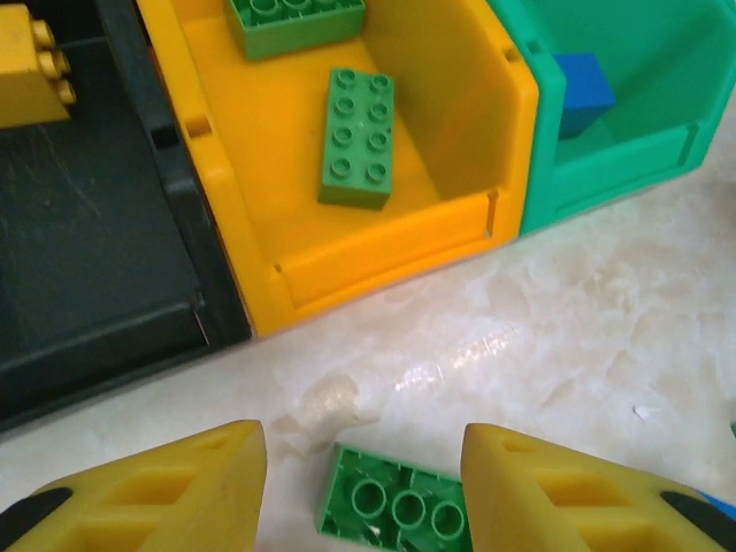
- what depth is the orange bin at (305, 255) at
A) 13in
B) 6in
- B
- Is it an upward or downward move in the gripper's image to point at the long green lego at (359, 138)?
A) down
B) up
- B
- How far must the jaws travel forward to reach the level of the yellow-orange lego at (37, 94)?
A) 5in
B) 3in
- A
- Which side would I find the orange bin at (305, 255) on relative to my fingers, left or right?
A) right
B) left
- B
- Which horizontal and vertical shift centers the end effector on the yellow-orange lego at (37, 94)?
A) left by 5in, up by 2in
B) right by 5in, up by 2in
C) left by 5in, down by 2in
D) right by 5in, down by 2in
- A
